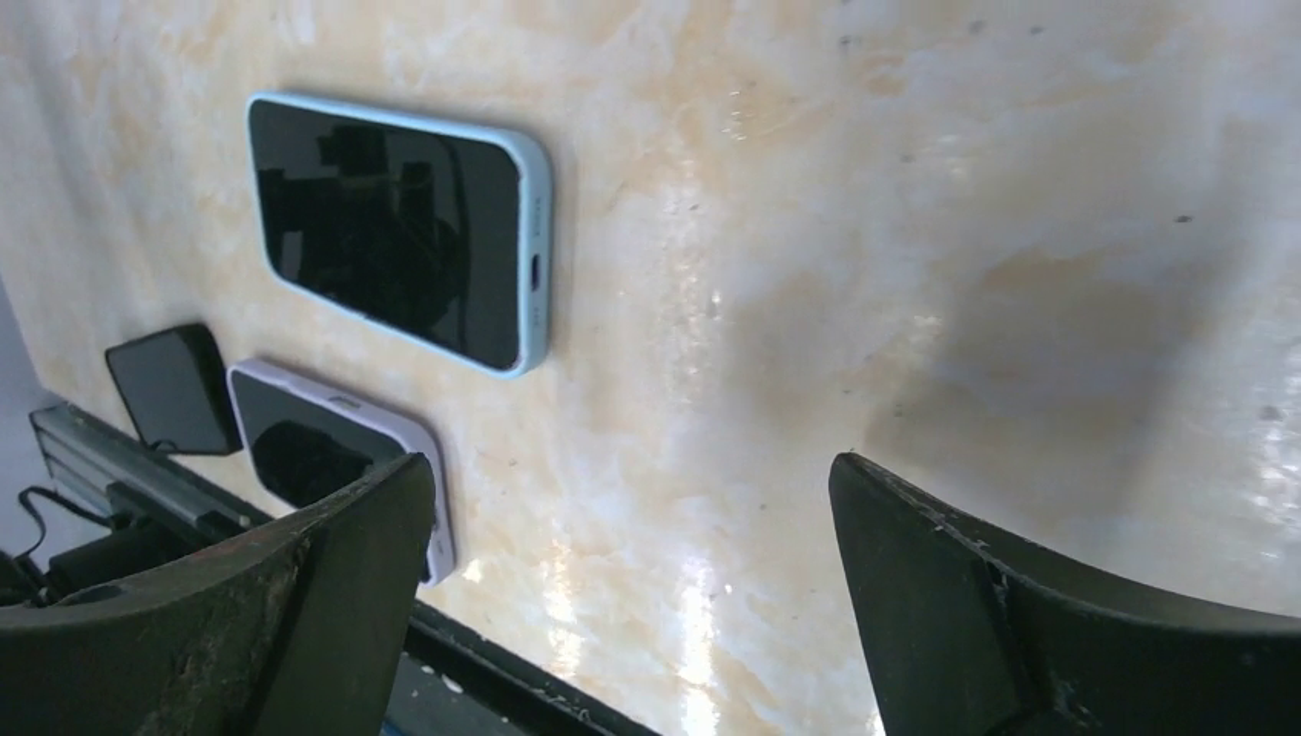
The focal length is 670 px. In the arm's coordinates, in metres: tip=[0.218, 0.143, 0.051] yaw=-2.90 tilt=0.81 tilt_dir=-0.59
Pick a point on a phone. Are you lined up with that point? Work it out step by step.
Phone: pixel (404, 198)
Going straight down, the gripper lands at: (723, 411)
Offset right in the image ~ -0.112 m
Offset up in the image ~ 0.053 m
Image right, in the arm's axes = (cos(yaw), sin(yaw)) = (cos(-2.90), sin(-2.90)) = (-0.971, -0.239)
Image up, in the arm's axes = (-sin(yaw), cos(yaw)) = (0.239, -0.971)
Move = offset right * image right + offset up * image up = -0.112 * (-0.971, -0.239) + 0.053 * (0.239, -0.971) = (0.121, -0.025) m
Target = tip + move = (0.218, 0.143) + (0.121, -0.025) = (0.339, 0.118) m
Length of the move = sqrt(0.121**2 + (-0.025)**2) = 0.124 m
Lined up (within 0.02 m)? 0.124 >= 0.02, so no
